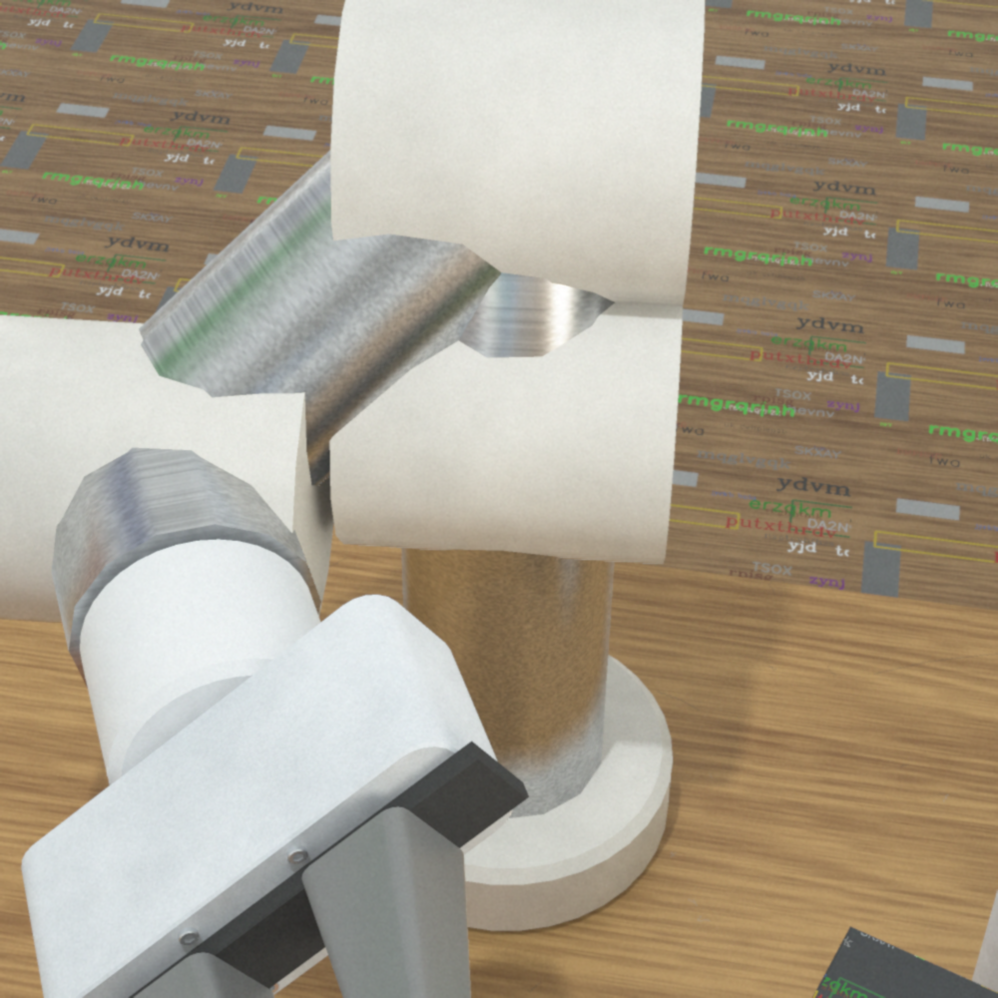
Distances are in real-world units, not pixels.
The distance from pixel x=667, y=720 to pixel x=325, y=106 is 154.1 cm.
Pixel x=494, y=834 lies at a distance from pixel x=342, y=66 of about 28.8 cm.
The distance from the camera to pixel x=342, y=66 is 58.7 cm.
